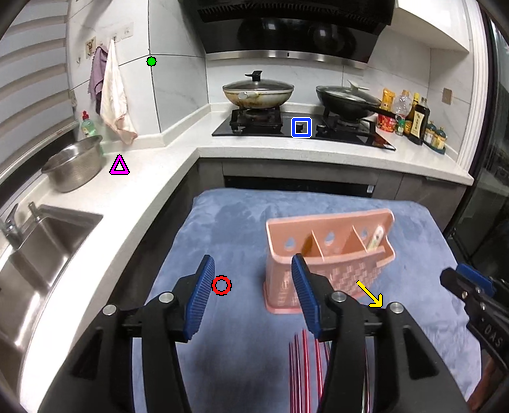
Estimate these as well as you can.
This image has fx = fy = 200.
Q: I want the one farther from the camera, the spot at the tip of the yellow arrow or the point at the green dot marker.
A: The point at the green dot marker is more distant.
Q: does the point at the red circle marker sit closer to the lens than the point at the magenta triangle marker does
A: yes
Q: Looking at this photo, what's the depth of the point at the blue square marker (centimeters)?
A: Roughly 73.5 centimetres.
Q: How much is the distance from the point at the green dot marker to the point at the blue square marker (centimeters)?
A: Roughly 61.4 centimetres.
